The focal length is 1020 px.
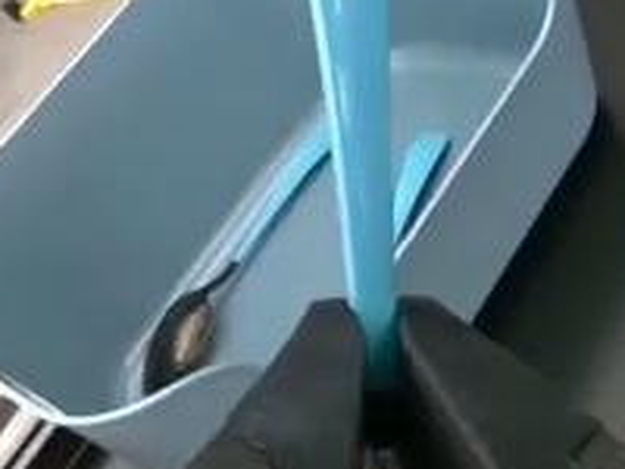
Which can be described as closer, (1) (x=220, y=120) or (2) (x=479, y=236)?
(2) (x=479, y=236)

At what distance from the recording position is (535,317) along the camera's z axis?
388 millimetres

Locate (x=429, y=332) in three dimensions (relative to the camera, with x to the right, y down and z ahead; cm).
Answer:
(1.1, 0.9, 9.5)

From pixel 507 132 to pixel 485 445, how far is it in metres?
0.302

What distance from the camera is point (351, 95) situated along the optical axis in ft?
0.322

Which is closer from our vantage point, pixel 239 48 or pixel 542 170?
pixel 542 170

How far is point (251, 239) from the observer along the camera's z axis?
0.482 m

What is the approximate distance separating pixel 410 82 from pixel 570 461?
1.464 ft

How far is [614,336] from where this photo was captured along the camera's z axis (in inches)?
14.46

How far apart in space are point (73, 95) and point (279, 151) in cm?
11.9

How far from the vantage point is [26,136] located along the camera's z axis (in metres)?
0.426

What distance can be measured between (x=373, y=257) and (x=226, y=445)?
36 mm

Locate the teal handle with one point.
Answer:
(354, 267)

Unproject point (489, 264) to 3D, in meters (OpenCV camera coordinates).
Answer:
(0.065, 0.011, 0.383)

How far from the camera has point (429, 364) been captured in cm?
8.8

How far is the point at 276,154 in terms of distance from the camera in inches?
20.35

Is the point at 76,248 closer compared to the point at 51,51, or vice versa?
the point at 76,248

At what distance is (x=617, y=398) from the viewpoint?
35.2cm
